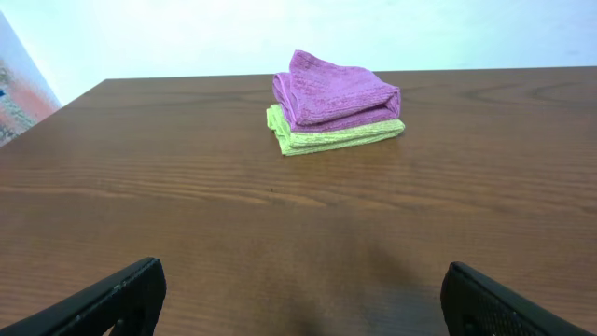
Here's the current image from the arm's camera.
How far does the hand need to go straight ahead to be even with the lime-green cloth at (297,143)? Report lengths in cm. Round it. 27 cm
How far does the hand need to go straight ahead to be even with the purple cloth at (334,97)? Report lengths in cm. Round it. 29 cm
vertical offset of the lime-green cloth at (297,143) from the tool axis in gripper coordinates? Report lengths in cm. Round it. Down 6 cm
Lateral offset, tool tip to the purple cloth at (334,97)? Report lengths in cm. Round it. Right 4 cm
